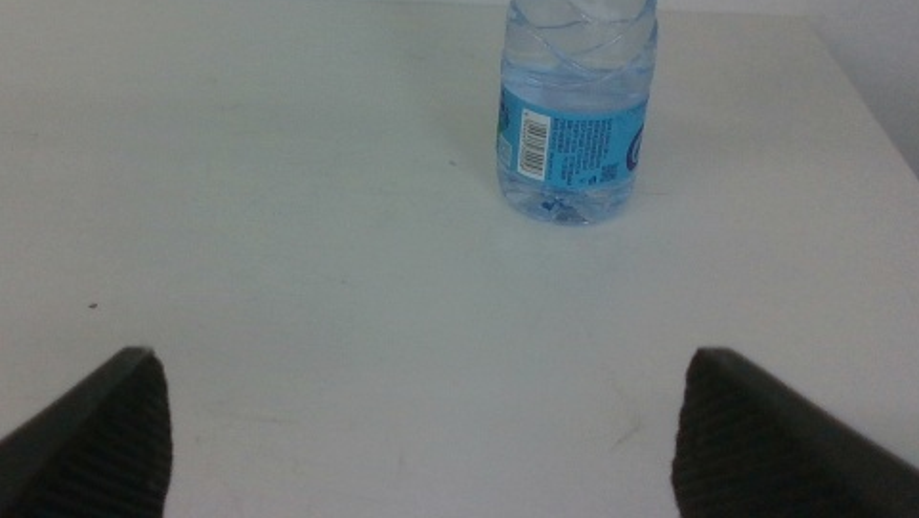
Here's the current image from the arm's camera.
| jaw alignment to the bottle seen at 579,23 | 6.9 centimetres right, then 1.0 centimetres up |
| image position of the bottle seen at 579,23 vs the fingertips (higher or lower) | higher |
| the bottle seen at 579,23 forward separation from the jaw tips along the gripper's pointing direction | 23.4 centimetres |
